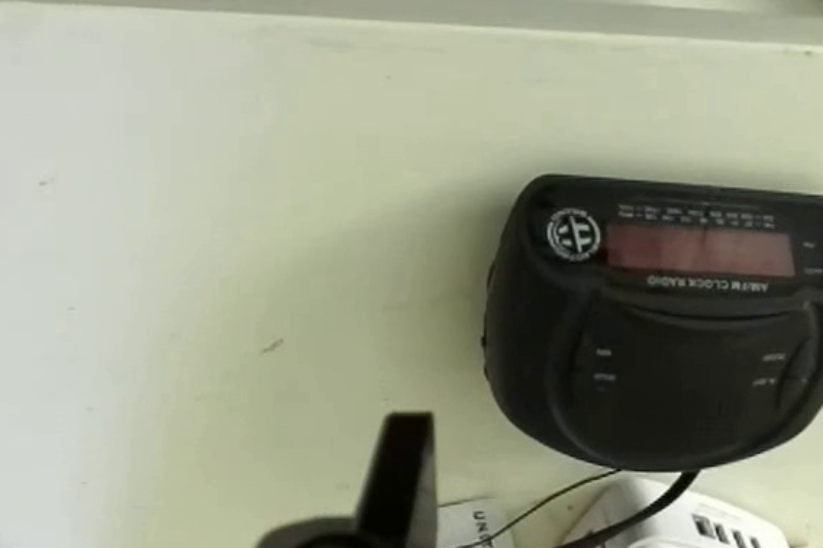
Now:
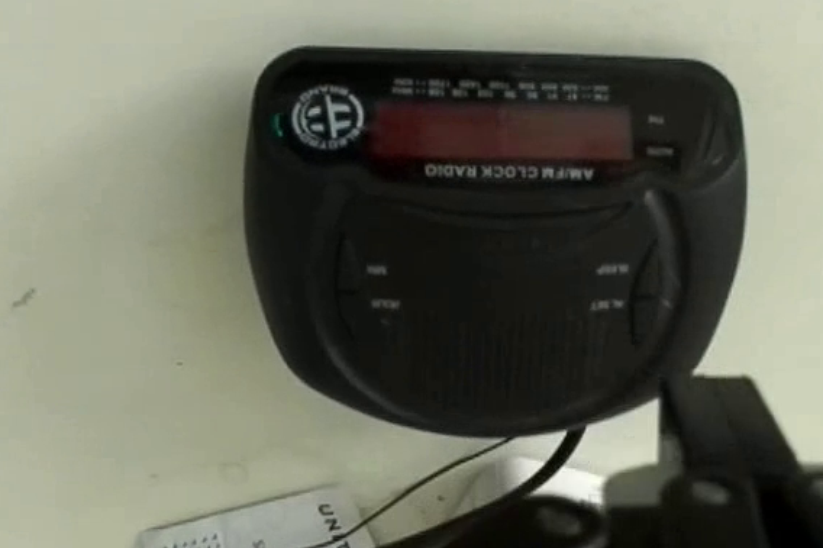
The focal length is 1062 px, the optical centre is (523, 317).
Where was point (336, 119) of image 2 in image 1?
[580, 236]
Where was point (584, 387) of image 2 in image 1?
[732, 439]
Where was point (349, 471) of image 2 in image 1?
[502, 486]
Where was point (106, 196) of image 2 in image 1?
[357, 271]
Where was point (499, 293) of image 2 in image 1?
[689, 372]
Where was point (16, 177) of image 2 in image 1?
[288, 254]
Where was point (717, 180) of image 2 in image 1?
out of view
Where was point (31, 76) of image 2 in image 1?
[319, 179]
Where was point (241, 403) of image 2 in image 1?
hidden
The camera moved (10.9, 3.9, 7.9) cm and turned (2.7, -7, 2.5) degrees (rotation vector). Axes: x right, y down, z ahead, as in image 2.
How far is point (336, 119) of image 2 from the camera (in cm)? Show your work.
Match in image 1: (580, 236)
Lens distortion: small
Corrected for the turn = (580, 236) rotated by (-2.7, 7, -2.5) degrees = (709, 280)
Disparity in x = 709 - 336 = 373 px
Pixels from centre = 709 - 523 = 186 px
Depth = (focal length * move right - pixels from centre * move ahead) / disparity = (1062 * 10.9 - 186 * 7.9) / 373 = (11575.8 - 1469.4) / 373 = 10106.4 / 373 = 27.1 cm
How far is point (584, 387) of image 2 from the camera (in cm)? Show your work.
Match in image 1: (732, 439)
Lens distortion: small
Corrected for the turn = (732, 439) rotated by (-2.7, 7, -2.5) degrees = (879, 482)
Disparity in x = 879 - 584 = 295 px
Pixels from centre = 879 - 523 = 356 px
Depth = (focal length * move right - pixels from centre * move ahead) / disparity = (1062 * 10.9 - 356 * 7.9) / 295 = (11575.8 - 2812.4) / 295 = 8763.4 / 295 = 29.7 cm
